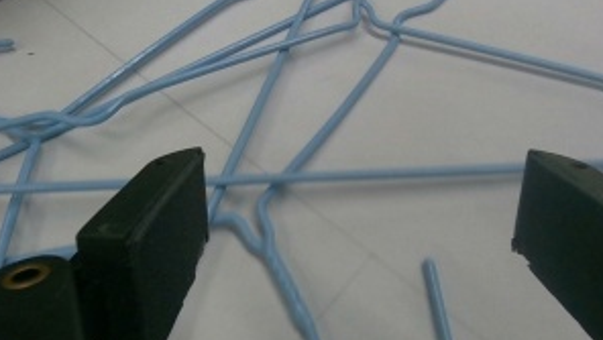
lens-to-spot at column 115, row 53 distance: 25.5cm.
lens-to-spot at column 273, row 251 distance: 18.5cm.
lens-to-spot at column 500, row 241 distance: 18.2cm.
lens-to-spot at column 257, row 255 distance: 18.6cm.
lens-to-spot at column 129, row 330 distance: 7.0cm.
